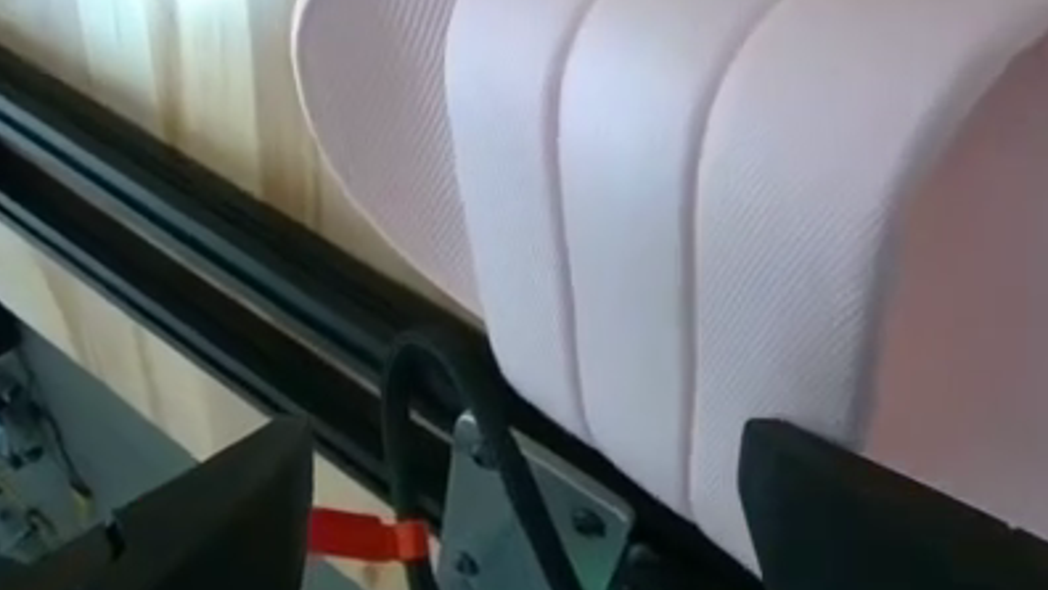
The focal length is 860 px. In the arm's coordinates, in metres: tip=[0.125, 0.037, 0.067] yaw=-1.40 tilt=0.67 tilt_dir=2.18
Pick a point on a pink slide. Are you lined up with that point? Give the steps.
Pink slide: pixel (829, 162)
Going straight down, the gripper lands at: (622, 349)
Offset right in the picture ≈ 0.022 m
Offset up in the picture ≈ 0.039 m
Picture right, in the arm's axes = (cos(yaw), sin(yaw)) = (cos(-1.40), sin(-1.40)) = (0.170, -0.985)
Picture up, in the arm's axes = (-sin(yaw), cos(yaw)) = (0.985, 0.170)
Move = offset right × picture right + offset up × picture up = 0.022 × (0.170, -0.985) + 0.039 × (0.985, 0.170) = (0.042, -0.015) m
Goal = tip + move = (0.125, 0.037) + (0.042, -0.015) = (0.167, 0.022) m
Distance to move = √(0.042² + (-0.015)²) = 0.045 m
Lined up (within 0.02 m)? 0.045 ≥ 0.02, so no
